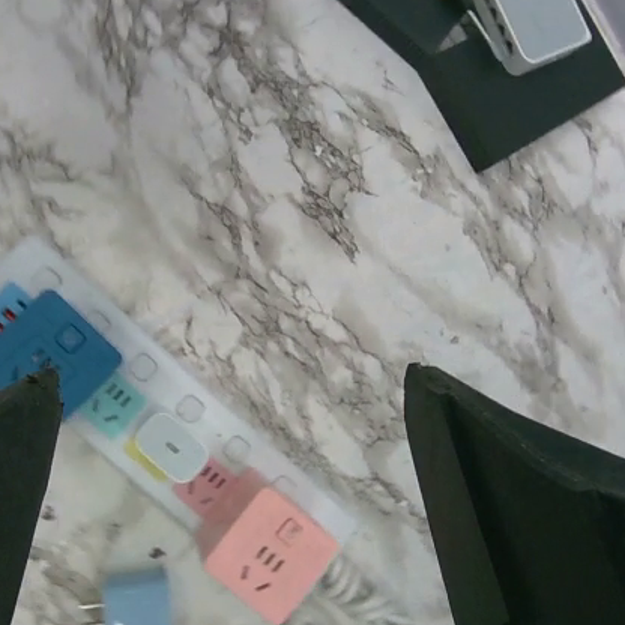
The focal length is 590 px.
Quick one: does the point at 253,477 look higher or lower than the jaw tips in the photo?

Lower.

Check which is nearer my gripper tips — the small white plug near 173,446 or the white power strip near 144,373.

The small white plug.

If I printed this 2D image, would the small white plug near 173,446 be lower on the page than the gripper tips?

Yes.

